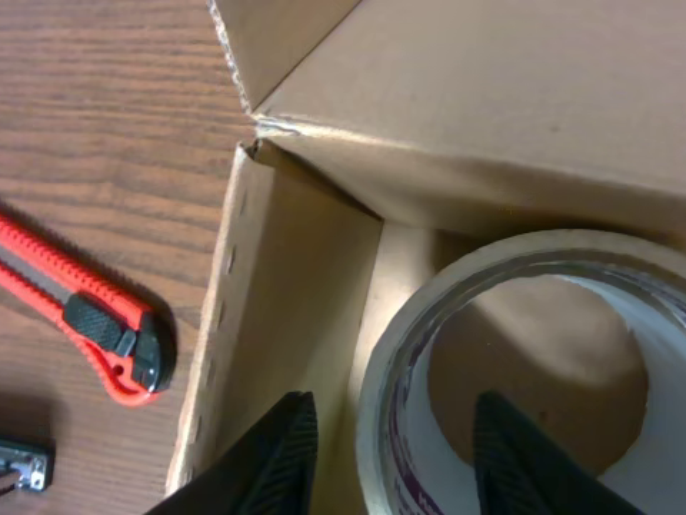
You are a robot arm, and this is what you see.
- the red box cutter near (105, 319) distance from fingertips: 14.8 cm
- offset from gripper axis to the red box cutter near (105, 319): left 11.7 cm, down 2.9 cm
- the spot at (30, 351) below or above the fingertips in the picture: above
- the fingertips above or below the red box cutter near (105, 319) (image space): below
